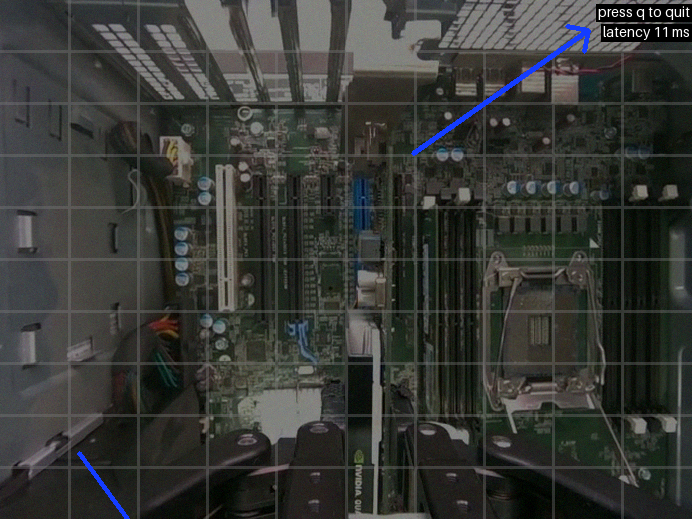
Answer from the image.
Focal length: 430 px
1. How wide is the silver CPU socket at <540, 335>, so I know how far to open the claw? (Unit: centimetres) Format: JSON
{"answer_cm": 7.9}
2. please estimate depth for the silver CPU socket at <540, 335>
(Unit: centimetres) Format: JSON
{"answer_cm": 27.4}
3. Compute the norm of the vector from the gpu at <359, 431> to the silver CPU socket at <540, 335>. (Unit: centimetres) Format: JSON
{"answer_cm": 19.0}
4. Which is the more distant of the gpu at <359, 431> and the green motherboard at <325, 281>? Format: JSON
{"answer": "green motherboard"}
